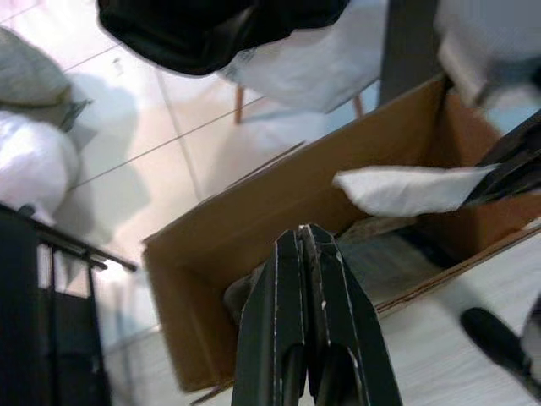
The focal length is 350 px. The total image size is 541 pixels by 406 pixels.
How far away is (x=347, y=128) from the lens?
16.21 inches

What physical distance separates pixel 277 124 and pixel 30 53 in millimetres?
730

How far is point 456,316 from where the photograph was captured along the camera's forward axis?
0.66 metres

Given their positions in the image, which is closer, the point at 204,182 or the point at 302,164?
the point at 302,164

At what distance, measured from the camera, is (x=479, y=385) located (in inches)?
23.75

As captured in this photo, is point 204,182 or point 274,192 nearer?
point 274,192

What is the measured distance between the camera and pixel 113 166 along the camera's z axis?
1031 millimetres

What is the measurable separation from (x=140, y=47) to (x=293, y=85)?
285mm

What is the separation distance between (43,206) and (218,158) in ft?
1.50

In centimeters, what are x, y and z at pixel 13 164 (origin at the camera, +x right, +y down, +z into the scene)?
(-62.3, -8.3, 82.8)

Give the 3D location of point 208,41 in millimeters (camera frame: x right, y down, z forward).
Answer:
(-99, -243, 532)

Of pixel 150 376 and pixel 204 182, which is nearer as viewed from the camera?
pixel 150 376

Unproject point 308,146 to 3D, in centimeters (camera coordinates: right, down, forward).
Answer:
(4.2, -6.2, 41.0)

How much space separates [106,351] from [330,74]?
30.46 inches

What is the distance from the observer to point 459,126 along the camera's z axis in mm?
450

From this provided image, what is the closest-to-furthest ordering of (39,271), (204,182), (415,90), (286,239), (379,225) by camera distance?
(286,239)
(415,90)
(39,271)
(379,225)
(204,182)

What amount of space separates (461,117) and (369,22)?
0.25 metres

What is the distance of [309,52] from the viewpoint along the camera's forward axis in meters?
0.60

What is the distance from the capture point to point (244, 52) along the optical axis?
59.8 cm

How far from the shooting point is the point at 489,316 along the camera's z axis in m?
0.64

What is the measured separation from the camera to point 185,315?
415 millimetres

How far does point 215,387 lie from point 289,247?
34.1 centimetres

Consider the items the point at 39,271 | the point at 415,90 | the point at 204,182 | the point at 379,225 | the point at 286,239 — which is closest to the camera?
the point at 286,239
